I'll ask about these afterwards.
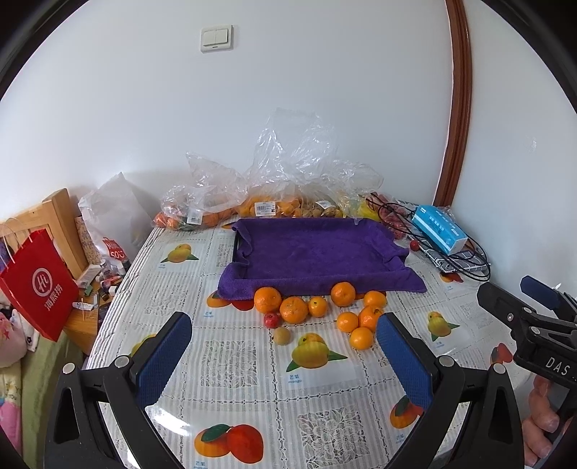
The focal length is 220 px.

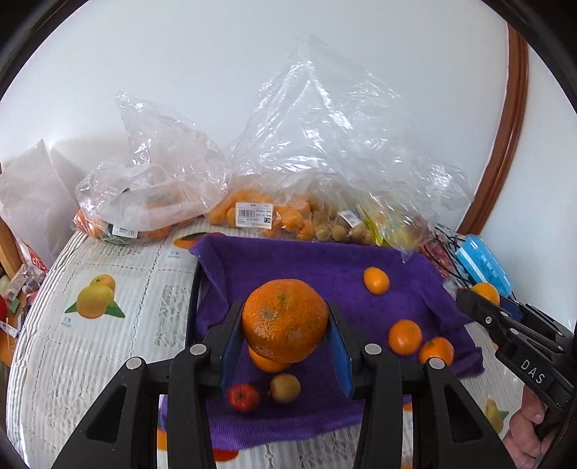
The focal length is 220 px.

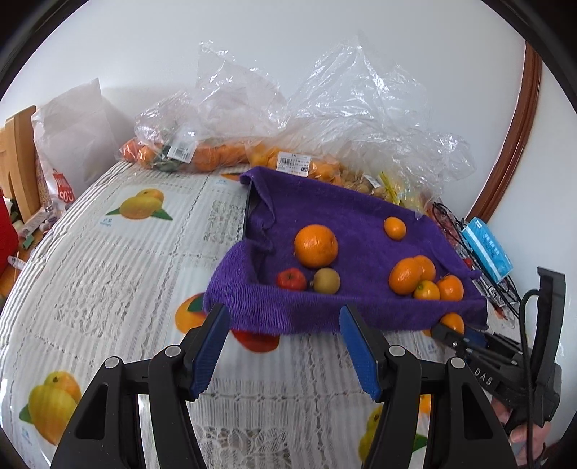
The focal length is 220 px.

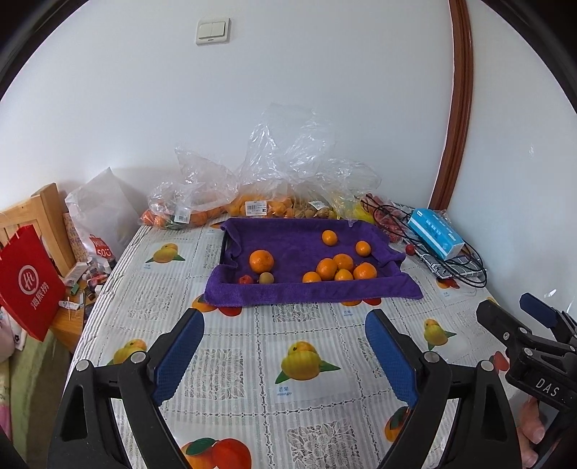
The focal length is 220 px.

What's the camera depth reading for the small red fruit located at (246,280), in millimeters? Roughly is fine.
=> 349 millimeters, roughly.
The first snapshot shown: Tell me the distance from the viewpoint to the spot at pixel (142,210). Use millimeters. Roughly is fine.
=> 566 millimeters.
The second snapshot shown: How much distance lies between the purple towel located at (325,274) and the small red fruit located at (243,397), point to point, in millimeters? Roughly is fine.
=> 190 millimeters
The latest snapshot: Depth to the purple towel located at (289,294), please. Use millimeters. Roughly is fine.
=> That's 336 millimeters.
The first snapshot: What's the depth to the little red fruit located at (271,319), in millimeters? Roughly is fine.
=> Looks like 313 millimeters.
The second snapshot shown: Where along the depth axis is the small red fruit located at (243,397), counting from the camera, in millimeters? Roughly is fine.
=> Roughly 137 millimeters.
